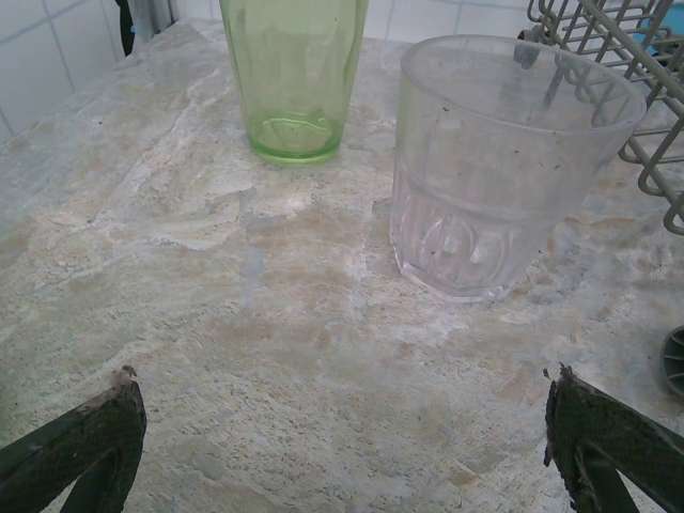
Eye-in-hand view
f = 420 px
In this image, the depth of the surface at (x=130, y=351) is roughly 16.0 centimetres.
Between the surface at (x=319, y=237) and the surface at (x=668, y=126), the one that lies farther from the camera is the surface at (x=668, y=126).
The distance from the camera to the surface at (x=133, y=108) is 29.7 centimetres.
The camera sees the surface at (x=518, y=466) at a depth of 13.9 centimetres.
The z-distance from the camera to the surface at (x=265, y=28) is 19.4 centimetres.
